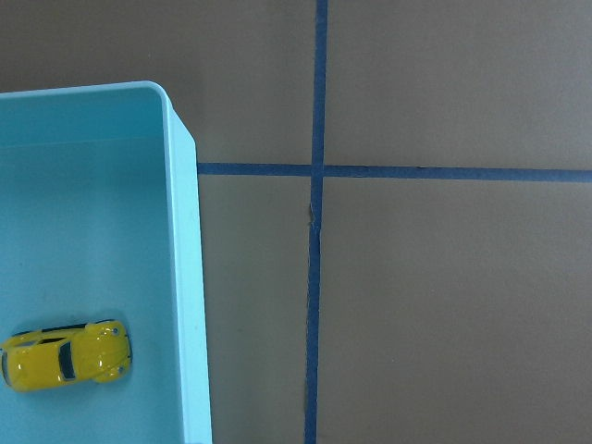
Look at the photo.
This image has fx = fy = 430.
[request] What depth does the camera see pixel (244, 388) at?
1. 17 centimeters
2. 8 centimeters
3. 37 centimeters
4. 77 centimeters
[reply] 3
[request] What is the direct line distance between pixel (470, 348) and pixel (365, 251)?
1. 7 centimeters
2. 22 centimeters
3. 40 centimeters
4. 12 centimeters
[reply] 4
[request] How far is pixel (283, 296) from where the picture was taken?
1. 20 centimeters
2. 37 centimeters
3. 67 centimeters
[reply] 2
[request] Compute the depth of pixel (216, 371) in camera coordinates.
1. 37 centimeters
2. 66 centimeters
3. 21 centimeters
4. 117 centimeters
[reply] 1
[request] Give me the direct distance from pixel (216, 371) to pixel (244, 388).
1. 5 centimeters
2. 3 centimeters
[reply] 2
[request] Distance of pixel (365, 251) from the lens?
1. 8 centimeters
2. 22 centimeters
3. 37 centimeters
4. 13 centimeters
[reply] 3
